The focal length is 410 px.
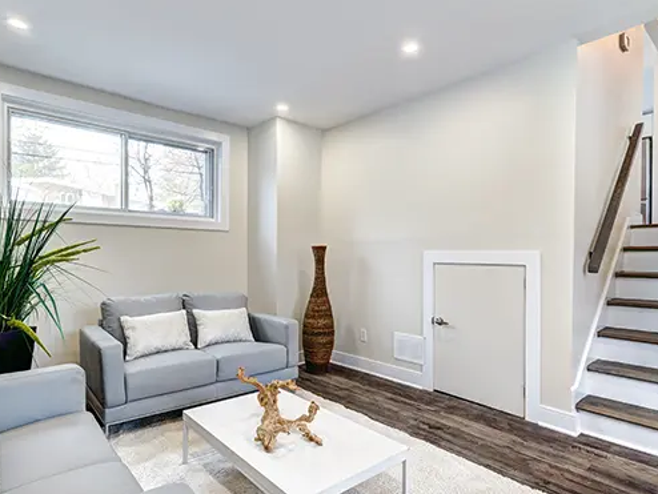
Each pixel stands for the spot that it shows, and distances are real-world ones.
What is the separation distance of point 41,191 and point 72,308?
1007mm

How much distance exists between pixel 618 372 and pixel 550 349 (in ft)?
1.51

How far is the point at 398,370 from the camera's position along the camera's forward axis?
3812mm

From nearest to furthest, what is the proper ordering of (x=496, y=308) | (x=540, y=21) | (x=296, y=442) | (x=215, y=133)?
(x=296, y=442), (x=540, y=21), (x=496, y=308), (x=215, y=133)

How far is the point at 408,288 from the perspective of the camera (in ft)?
12.4

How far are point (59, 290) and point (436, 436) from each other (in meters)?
3.11

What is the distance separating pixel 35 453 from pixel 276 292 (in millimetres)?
2744

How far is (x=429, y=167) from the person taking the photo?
3634mm

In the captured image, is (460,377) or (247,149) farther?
(247,149)

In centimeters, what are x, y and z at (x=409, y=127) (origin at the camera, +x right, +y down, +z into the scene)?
(74, -110, 379)

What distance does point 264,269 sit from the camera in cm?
431

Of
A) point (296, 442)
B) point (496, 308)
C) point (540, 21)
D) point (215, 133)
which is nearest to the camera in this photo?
point (296, 442)

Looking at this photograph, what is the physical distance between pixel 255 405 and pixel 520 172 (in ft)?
8.06

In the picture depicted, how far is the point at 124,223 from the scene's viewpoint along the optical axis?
3.61 metres

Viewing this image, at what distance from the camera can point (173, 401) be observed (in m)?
2.77

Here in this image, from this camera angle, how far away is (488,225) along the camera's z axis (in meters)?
3.23

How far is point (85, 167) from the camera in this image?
3.57 m

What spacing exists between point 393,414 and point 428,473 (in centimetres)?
83

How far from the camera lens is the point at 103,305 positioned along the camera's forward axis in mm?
3129

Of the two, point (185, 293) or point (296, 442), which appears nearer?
point (296, 442)

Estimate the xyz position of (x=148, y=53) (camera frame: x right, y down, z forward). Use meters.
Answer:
(-1.30, -1.38, 2.90)

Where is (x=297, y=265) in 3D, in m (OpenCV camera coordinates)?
(-0.34, 0.20, 4.38)

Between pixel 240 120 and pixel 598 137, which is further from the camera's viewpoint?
pixel 240 120
